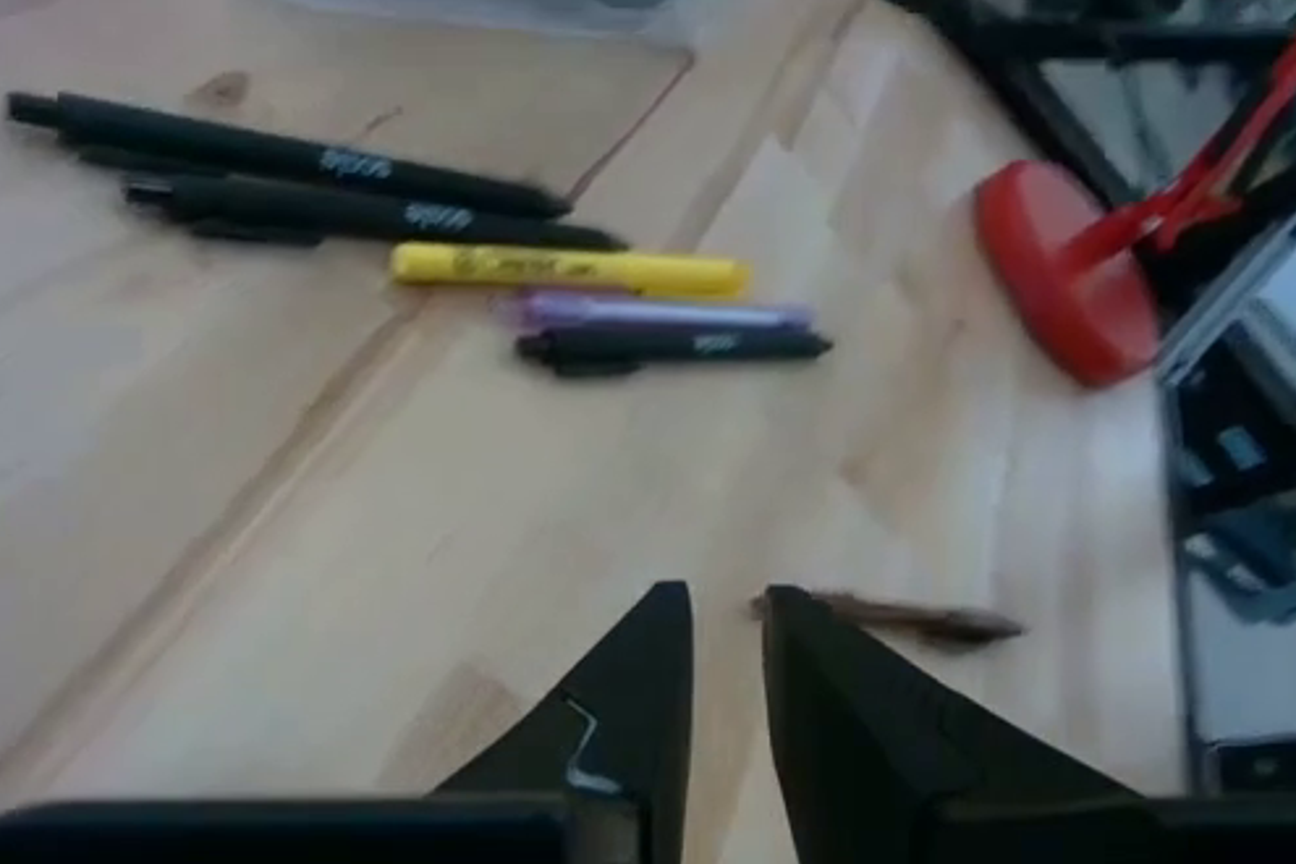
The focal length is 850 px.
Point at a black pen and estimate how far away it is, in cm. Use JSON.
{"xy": [106, 126], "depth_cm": 19.0}
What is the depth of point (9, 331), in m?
0.17
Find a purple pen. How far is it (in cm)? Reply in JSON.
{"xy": [548, 307], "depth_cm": 24.9}
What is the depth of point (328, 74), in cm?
24.1
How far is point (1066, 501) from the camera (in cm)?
42.4
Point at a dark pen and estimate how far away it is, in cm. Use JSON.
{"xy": [587, 349], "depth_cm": 25.3}
